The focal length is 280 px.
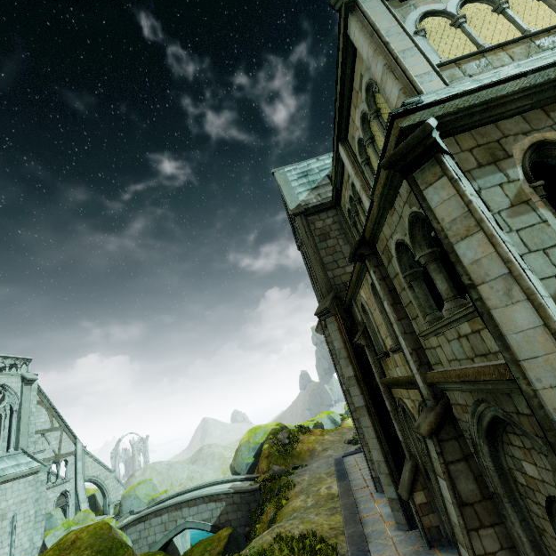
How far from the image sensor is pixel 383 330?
898 cm

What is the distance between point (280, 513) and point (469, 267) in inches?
757

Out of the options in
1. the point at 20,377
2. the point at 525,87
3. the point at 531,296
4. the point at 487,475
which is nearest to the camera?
the point at 531,296

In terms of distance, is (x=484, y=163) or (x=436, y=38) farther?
(x=436, y=38)

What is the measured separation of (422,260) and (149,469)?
6906 cm

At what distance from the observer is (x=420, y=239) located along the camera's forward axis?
5.19 metres

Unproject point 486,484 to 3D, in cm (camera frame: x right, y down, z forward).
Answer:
(383, 379, 522)

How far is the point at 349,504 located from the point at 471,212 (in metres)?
14.9

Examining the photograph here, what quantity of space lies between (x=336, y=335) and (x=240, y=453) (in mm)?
22311

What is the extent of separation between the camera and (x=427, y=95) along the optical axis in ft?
17.6

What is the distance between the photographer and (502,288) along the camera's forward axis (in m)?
3.19

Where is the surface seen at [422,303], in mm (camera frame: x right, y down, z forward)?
(2956, 526, 5833)

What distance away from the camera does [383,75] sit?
6652 mm

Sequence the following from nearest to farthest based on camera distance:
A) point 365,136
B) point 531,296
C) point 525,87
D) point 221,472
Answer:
point 531,296, point 525,87, point 365,136, point 221,472

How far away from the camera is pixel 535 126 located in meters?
4.11

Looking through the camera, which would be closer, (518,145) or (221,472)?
(518,145)

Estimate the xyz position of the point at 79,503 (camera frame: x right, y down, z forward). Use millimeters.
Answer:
(-18006, 20517, 25752)

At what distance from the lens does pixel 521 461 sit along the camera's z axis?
449 centimetres

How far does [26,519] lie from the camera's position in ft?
59.2

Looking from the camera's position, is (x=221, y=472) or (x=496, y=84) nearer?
(x=496, y=84)

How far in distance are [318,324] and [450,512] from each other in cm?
1186

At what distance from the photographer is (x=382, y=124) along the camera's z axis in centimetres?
826

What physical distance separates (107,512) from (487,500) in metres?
37.5
